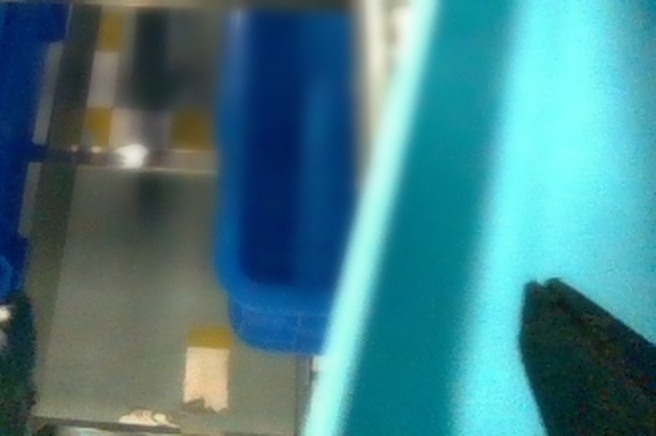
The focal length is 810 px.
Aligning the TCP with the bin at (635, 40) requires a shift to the right.
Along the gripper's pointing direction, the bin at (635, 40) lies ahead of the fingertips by 135 mm.
